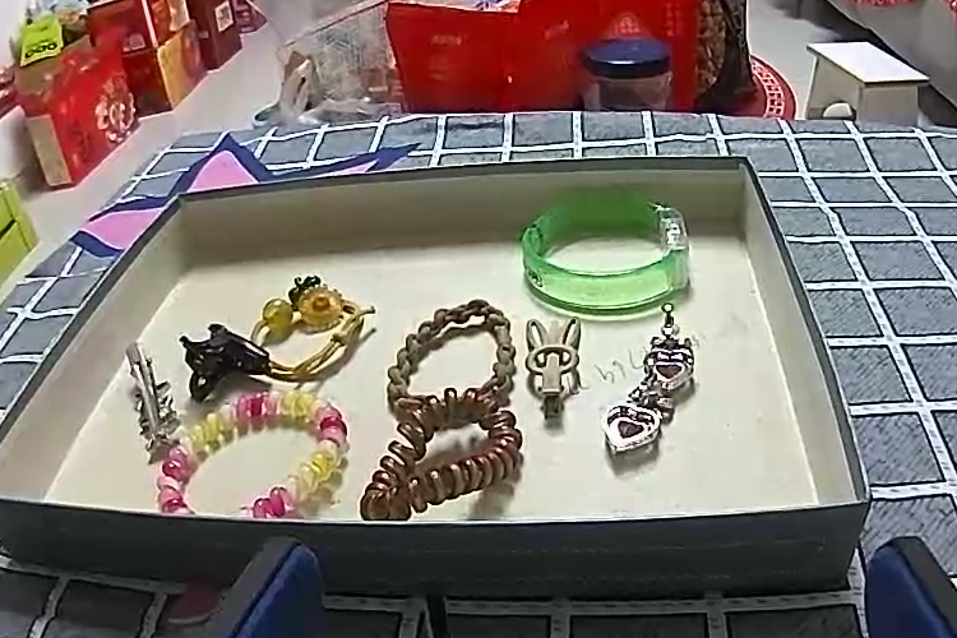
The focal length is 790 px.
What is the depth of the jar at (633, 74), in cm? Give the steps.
True size ≈ 8.4 cm
Opposite edges: (587, 74), (670, 74)
Size in the image = 670 − 587 = 83 px
Depth = focal length × true size / size in the image = 790 × 8.4 / 83 = 80.0 cm
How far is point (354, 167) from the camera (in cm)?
46.0
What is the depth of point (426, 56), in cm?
77.9
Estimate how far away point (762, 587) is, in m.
0.213
